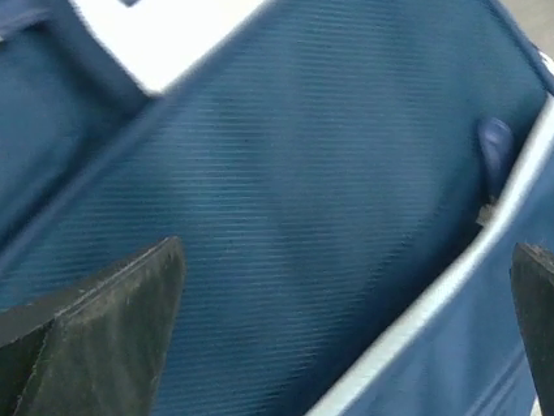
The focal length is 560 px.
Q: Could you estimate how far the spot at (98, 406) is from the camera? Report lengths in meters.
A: 0.108
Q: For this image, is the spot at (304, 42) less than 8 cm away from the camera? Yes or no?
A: No.
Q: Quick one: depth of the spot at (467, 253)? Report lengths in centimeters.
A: 20.3
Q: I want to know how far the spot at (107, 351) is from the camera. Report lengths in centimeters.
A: 11.1
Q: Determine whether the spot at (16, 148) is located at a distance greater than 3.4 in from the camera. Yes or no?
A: Yes.
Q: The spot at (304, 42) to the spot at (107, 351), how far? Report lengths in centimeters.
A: 12.8
